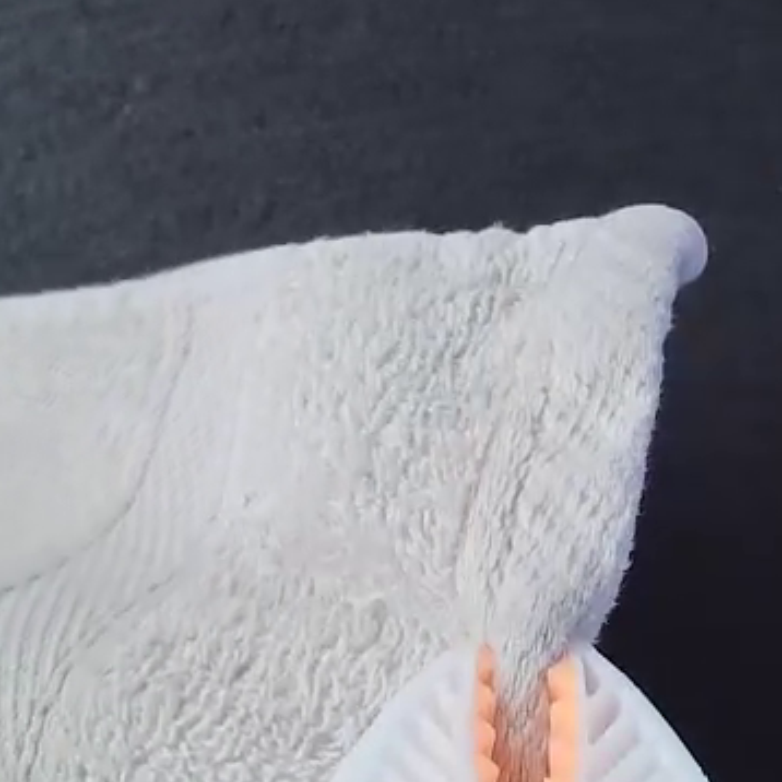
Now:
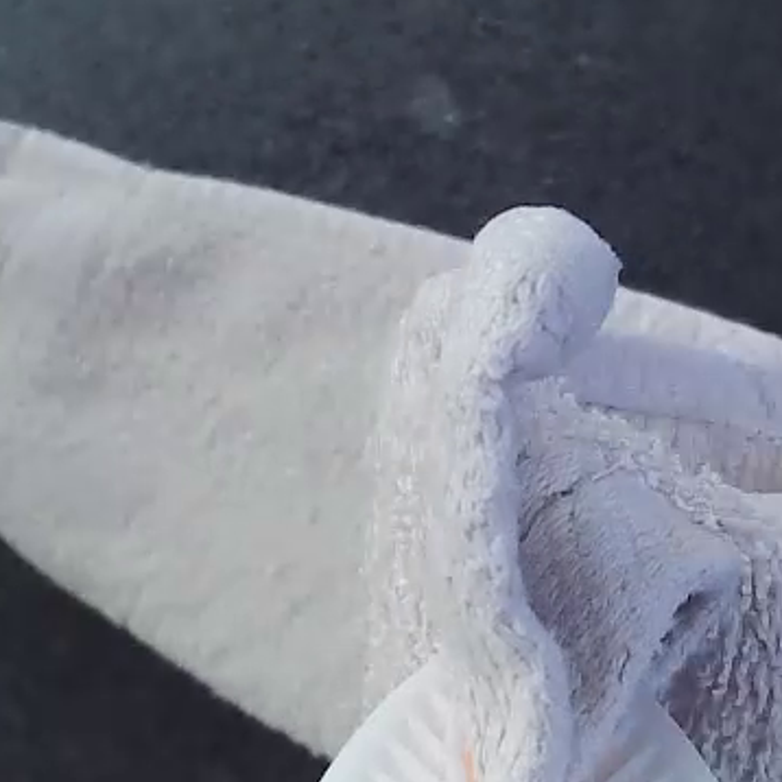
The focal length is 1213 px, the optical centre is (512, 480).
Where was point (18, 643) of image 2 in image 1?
out of view
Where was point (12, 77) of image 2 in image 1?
out of view
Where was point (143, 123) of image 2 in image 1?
out of view
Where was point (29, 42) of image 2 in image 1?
out of view
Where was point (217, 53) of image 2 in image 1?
out of view
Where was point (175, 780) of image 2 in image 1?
out of view
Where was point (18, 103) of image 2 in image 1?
out of view
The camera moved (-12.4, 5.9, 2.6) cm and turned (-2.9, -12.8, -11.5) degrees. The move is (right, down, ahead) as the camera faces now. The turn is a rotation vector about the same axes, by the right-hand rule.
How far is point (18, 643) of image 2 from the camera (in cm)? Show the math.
In image 1: out of view, so can't triangulate
Depth by eye ≈ 27.5 cm
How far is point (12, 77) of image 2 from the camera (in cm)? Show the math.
In image 1: out of view, so can't triangulate
Depth by eye ≈ 33.9 cm
